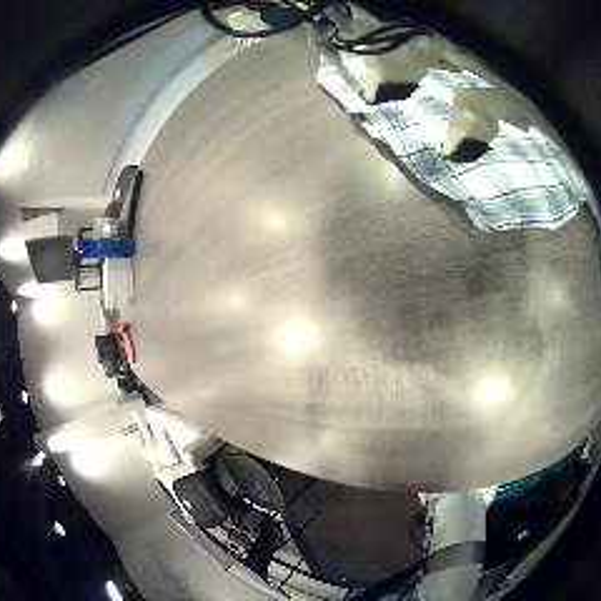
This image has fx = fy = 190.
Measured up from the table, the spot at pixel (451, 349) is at 0 centimetres.
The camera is 18 centimetres above the table.
